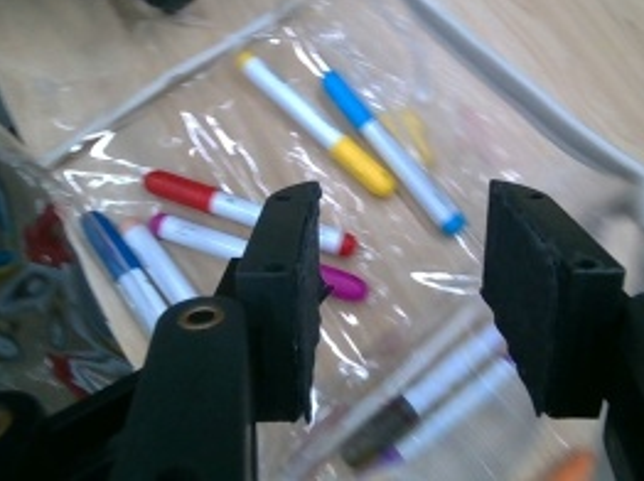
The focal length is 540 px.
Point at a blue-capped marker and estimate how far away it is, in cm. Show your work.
Pixel: (441, 207)
Edges: (325, 72), (458, 230)
Apparent size = sqrt((458 - 325)^2 + (230 - 72)^2) = 207 px
Real size: about 13.4 cm
Depth = focal length * real size / apparent size = 540 * 13.4 / 207 = 35.0 cm
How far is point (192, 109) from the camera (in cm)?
35.2
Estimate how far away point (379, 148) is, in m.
0.339
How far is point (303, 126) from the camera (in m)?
0.344
